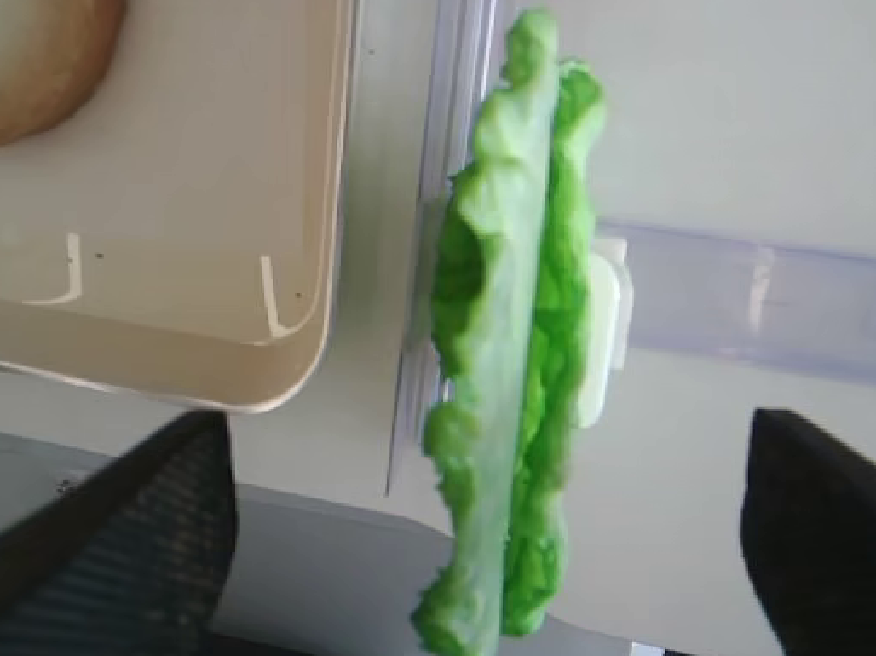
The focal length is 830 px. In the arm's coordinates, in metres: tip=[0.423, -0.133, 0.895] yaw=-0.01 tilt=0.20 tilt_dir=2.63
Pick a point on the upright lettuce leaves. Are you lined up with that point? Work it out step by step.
Upright lettuce leaves: pixel (510, 353)
Where the gripper would land: (487, 464)
Gap right in the picture ~ 0.004 m
Gap up in the picture ~ 0.019 m
Picture right, in the arm's axes = (cos(yaw), sin(yaw)) = (cos(-0.01), sin(-0.01)) = (1.000, -0.010)
Picture up, in the arm's axes = (-sin(yaw), cos(yaw)) = (0.010, 1.000)
Move = gap right * picture right + gap up * picture up = 0.004 * (1.000, -0.010) + 0.019 * (0.010, 1.000) = (0.004, 0.019) m
Target = tip + move = (0.423, -0.133) + (0.004, 0.019) = (0.427, -0.114) m
Length of the move = sqrt(0.004**2 + 0.019**2) = 0.019 m
Lined up (within 0.02 m)? 0.019 < 0.02, so yes
